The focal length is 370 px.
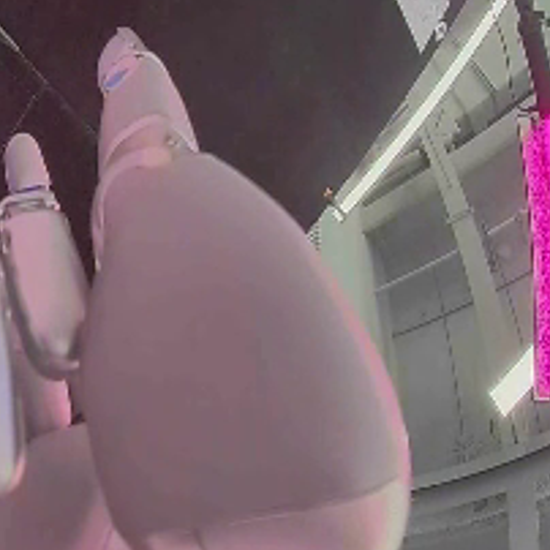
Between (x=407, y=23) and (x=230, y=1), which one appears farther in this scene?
(x=407, y=23)

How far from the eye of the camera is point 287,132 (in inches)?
43.23

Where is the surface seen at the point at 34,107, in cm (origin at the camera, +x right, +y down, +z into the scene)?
(-54.2, -30.8, 68.0)

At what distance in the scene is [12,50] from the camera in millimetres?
631

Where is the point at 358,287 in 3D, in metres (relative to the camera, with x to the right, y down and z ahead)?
(0.622, 0.081, 2.833)

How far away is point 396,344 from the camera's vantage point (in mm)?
2962

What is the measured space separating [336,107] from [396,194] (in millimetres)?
2225

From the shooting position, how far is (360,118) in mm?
1185

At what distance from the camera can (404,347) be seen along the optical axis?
2902 millimetres

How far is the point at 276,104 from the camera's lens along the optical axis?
1048 mm

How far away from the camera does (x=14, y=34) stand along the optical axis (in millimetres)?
646

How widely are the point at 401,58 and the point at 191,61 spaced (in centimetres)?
72.0

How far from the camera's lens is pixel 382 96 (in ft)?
3.895

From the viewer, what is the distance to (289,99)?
41.63 inches

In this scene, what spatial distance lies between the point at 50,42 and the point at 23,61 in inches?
3.22

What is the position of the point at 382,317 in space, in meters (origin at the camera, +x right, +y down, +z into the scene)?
(0.863, 0.277, 3.014)

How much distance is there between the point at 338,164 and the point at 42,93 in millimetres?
918

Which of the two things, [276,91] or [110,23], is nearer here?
[110,23]

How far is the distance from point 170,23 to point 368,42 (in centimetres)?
63.3

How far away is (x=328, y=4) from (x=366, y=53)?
0.608 ft
